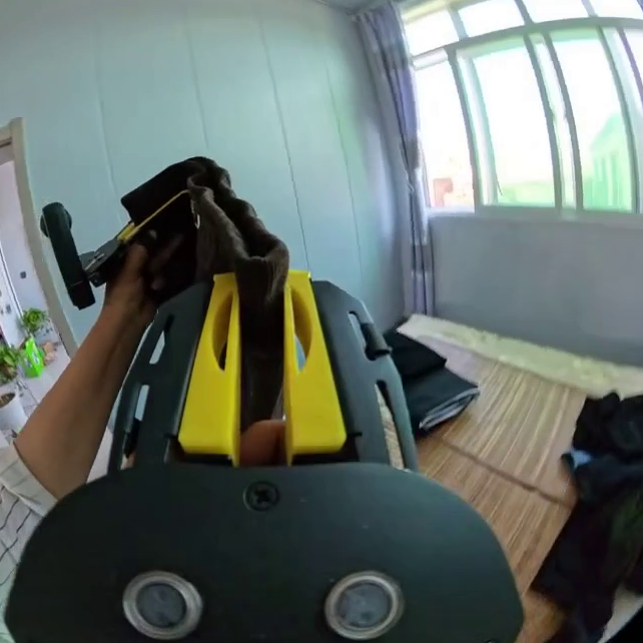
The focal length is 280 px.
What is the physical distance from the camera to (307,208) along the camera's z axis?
2250 millimetres

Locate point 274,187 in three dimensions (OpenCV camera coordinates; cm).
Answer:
(-33.4, -103.1, 199.5)

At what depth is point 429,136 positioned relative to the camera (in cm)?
250.1

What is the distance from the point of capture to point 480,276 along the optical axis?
8.445ft

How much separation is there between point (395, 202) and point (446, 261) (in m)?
0.836

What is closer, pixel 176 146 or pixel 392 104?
pixel 176 146

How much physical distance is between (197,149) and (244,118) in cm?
47.4

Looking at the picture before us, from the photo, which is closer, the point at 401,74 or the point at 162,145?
the point at 162,145

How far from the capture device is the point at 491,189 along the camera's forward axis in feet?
7.675

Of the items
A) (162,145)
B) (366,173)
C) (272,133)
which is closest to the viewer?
(162,145)

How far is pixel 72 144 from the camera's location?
38.68 inches

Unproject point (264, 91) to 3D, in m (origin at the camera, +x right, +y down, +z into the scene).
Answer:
(-0.364, -1.796, 1.714)

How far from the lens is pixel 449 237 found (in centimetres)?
270.0

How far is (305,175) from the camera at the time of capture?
7.096 feet

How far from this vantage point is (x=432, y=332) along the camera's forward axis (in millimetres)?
2030

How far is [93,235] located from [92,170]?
407 millimetres

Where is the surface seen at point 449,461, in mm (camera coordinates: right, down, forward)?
(549, 580, 1065)

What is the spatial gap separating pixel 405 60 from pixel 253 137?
190.6 cm

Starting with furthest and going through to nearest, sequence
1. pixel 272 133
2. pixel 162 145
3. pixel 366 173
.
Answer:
pixel 366 173 > pixel 272 133 > pixel 162 145

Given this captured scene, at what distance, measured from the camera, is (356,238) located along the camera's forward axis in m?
2.688

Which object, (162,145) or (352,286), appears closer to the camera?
(162,145)

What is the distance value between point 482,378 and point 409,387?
0.544 metres

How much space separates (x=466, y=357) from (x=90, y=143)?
2666 mm
